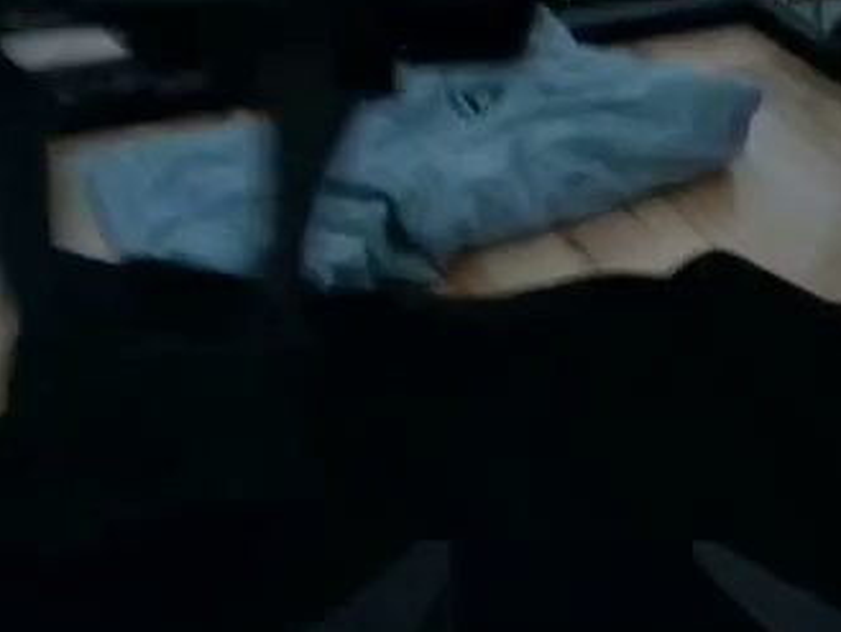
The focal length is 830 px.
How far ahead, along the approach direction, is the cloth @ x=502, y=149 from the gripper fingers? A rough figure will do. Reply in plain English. Along the tool axis, the cloth @ x=502, y=149 sits beyond the tool tip by 14 in.
